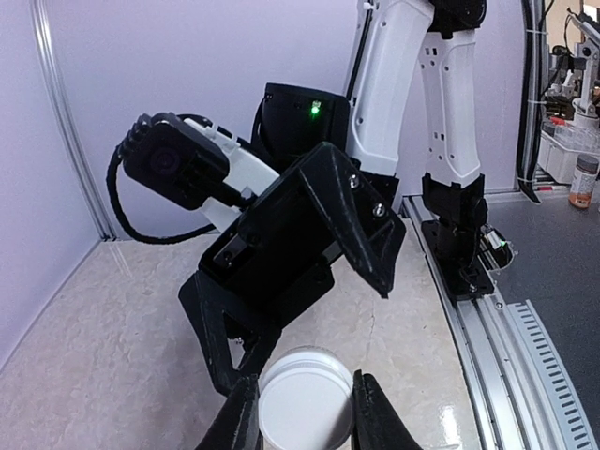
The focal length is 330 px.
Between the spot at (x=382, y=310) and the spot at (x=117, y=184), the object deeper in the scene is the spot at (x=117, y=184).
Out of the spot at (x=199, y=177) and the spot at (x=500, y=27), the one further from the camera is the spot at (x=500, y=27).
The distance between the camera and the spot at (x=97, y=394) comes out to 34.5 centimetres.
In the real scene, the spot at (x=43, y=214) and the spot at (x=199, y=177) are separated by 64.5 centimetres, point to point.
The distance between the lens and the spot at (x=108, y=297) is 52.3 centimetres.
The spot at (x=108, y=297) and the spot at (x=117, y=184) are 31.7 centimetres apart.
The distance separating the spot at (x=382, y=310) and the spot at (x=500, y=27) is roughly 56.9 centimetres.
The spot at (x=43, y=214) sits 56.2 centimetres from the camera.
